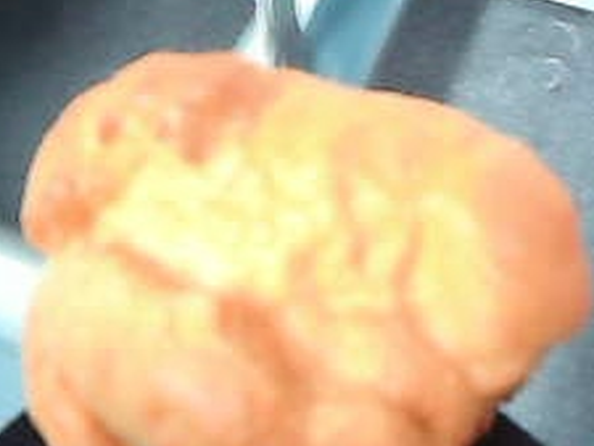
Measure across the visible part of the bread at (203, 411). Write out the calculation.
Actual size: about 3.8 cm
Edge pixels: (30, 411), (495, 411)
Apparent size = 495 - 30 = 465 px
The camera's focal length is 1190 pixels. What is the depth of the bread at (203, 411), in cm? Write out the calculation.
Distance from the camera = focal length * actual size / apparent size = 1190 * 3.8 / 465 = 9.7 cm
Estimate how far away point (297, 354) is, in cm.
9.0
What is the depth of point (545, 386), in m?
0.290
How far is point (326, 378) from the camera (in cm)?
9.0
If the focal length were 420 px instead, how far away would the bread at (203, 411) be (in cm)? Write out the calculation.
Distance from the camera = focal length * actual size / apparent size = 420 * 3.8 / 465 = 3.4 cm
